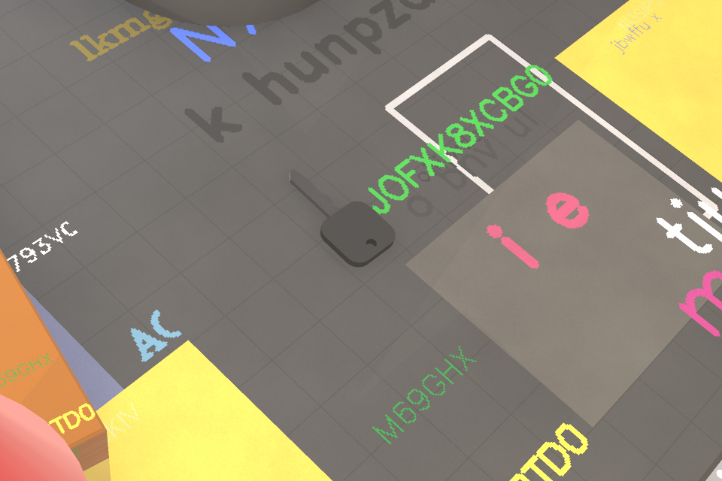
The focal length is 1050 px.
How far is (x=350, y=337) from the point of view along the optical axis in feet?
1.213

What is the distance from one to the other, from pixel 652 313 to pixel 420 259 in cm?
9.0

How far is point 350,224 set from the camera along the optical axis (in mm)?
394

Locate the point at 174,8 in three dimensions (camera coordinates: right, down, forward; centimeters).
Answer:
(-7.6, -9.5, 43.2)

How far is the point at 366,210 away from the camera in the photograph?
39.9 cm

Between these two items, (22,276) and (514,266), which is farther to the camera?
(514,266)

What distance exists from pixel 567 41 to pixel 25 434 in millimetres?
363

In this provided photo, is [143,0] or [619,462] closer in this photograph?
[619,462]

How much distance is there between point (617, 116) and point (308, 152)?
138mm

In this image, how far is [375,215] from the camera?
1.306 feet

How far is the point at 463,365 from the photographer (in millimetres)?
371

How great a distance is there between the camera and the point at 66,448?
18.5cm

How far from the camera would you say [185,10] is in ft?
1.420

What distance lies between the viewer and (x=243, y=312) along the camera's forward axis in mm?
368

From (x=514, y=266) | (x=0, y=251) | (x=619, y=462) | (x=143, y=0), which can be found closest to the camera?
(x=0, y=251)

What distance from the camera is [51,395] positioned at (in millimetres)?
277

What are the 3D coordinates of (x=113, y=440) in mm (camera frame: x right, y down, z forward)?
(-79, 64, 334)

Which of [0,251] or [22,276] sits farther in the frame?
[22,276]

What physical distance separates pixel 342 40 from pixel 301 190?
8.6 cm

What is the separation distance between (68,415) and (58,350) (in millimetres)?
20

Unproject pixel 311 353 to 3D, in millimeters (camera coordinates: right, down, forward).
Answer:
(-17, 39, 364)

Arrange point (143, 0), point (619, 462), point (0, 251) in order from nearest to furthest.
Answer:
point (0, 251), point (619, 462), point (143, 0)
